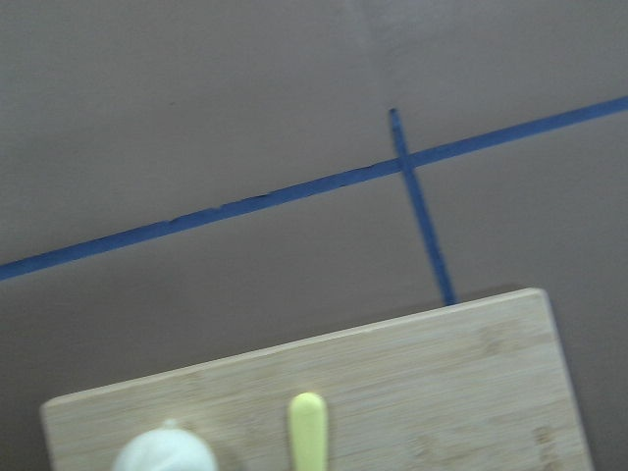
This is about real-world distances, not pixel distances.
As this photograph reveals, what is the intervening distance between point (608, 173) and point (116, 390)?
36.4 centimetres

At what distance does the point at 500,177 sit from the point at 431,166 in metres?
0.050

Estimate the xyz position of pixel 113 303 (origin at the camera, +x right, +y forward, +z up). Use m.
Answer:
(-0.134, 0.303, -0.044)

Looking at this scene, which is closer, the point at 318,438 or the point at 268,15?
the point at 318,438

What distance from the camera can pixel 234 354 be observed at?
303 millimetres

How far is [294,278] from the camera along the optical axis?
309 mm

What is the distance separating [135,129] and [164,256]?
8.9cm

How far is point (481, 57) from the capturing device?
0.324 metres

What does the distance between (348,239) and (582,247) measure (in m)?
0.164

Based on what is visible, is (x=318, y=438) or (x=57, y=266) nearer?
(x=318, y=438)

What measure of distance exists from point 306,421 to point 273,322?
6.6cm

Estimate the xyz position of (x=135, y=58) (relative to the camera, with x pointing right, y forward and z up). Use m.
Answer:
(-0.123, 0.314, 0.124)

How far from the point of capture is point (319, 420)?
0.921 ft

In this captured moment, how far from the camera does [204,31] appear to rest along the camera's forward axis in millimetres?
317

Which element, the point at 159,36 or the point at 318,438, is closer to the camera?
the point at 318,438

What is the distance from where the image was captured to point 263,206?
12.26 inches

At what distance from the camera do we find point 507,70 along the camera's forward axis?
1.065 ft

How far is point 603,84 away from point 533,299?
0.167m

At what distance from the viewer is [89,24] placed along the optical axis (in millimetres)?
315

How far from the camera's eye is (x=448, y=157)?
0.319 m

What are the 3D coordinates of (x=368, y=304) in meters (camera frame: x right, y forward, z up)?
(0.037, 0.309, -0.045)
